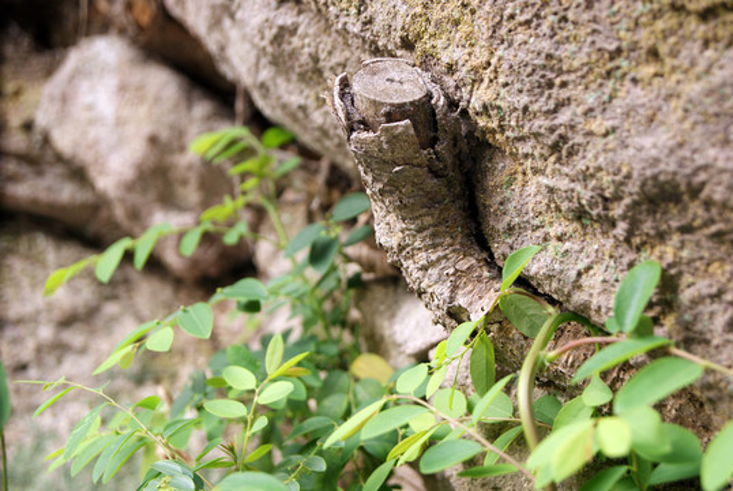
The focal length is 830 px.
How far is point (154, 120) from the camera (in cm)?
88.4
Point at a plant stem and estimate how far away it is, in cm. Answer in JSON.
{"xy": [473, 434], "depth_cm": 41.8}
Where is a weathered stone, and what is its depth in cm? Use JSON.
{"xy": [139, 143], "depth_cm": 88.1}
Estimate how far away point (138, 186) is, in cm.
89.0
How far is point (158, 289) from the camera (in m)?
0.92
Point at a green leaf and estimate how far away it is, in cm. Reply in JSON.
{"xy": [617, 355], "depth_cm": 37.7}
